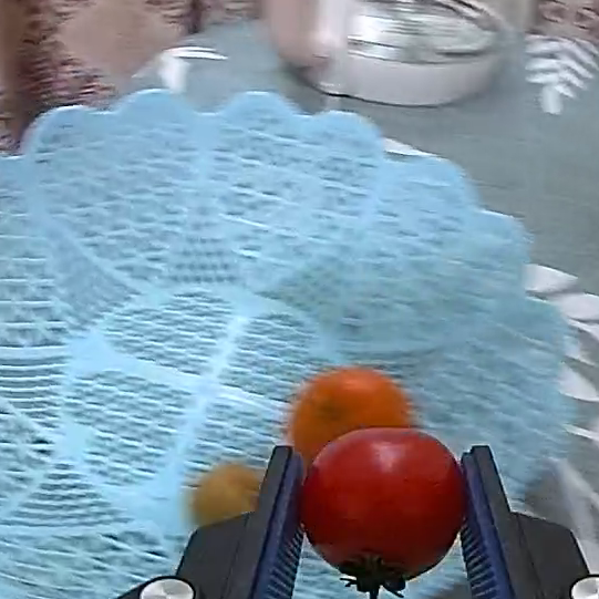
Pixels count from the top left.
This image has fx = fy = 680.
In normalised coordinates running from -1 at the left edge to +1 at the right edge, is the light blue basket at x=109, y=309's horizontal coordinate negative or positive?
A) positive
B) negative
B
If I tell someone to run a cable straight from the camera to one object, which needs more cable, the red tomato at x=380, y=509 or the round orange at x=342, y=400?
A) the red tomato
B) the round orange
B
